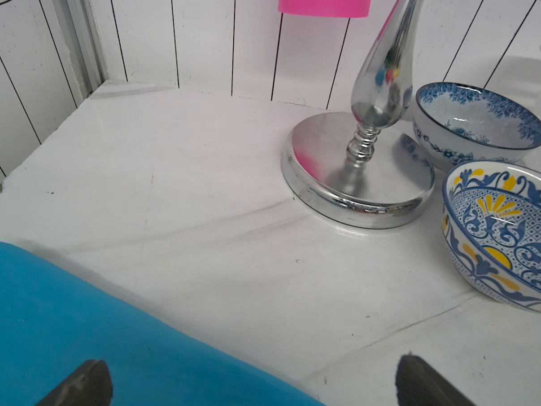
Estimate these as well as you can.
**Question:** Ignoring left-right and up-down, how far ahead of the fingers along the approach axis is the deeper ceramic bowl at pixel (538, 248)?
**Answer:** 126 mm.

**Question:** lateral delta fingertips to the deeper ceramic bowl at pixel (538, 248)
**Answer:** 227 mm to the right.

